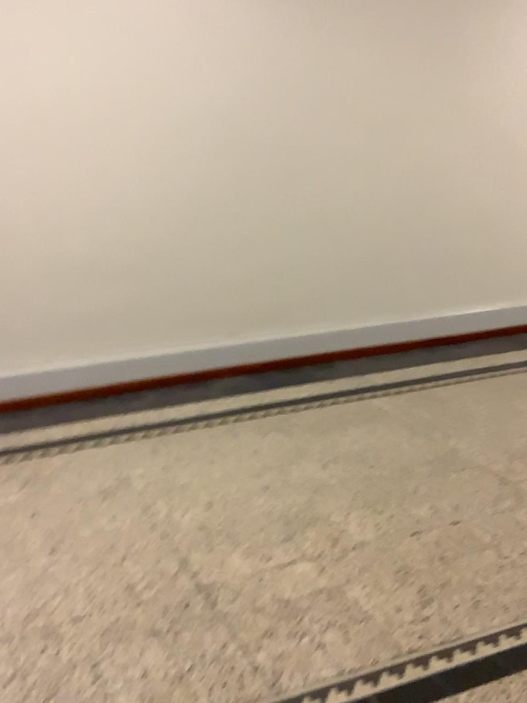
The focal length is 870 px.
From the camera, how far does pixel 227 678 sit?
95.0 inches

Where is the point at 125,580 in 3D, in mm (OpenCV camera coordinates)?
(-460, 762, 2932)

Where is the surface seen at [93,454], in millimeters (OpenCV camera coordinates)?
(-791, 474, 4063)

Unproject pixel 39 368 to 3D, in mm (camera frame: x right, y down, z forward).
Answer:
(-1218, 89, 4761)

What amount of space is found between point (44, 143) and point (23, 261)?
63cm

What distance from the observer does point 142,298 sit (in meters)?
4.92

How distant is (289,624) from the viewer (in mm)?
2650

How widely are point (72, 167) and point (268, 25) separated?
1.38m

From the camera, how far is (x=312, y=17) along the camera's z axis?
4.93 metres

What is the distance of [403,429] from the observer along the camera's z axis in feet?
14.0

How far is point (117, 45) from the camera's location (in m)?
4.53

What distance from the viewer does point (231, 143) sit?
16.1 feet

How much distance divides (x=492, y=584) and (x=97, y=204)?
2.93 meters

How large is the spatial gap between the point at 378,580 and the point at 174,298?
8.26 feet

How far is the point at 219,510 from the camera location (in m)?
3.43

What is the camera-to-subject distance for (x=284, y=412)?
14.9 ft

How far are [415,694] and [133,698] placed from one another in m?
0.75
